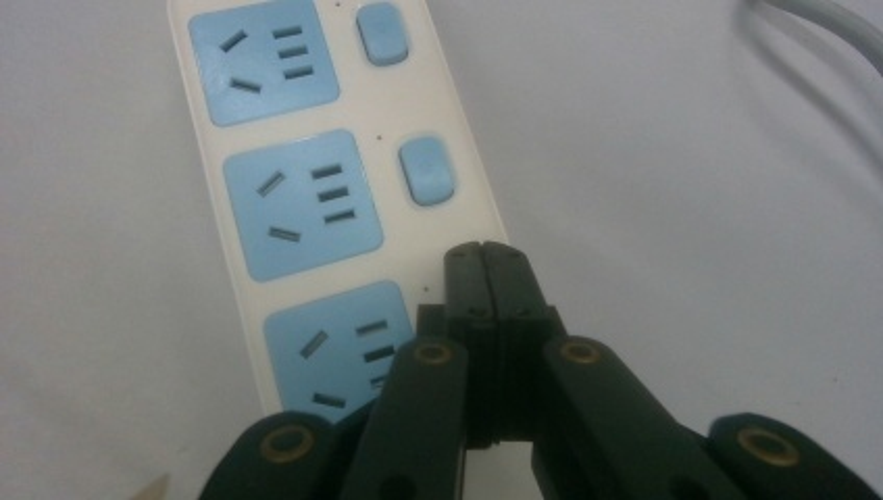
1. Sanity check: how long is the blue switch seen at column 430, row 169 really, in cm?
1.8 cm
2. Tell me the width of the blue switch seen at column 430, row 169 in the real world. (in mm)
12 mm
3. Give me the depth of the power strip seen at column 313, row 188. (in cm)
11.5 cm
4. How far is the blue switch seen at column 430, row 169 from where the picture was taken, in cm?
11.8 cm
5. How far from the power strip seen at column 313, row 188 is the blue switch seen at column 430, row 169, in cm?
3.0 cm
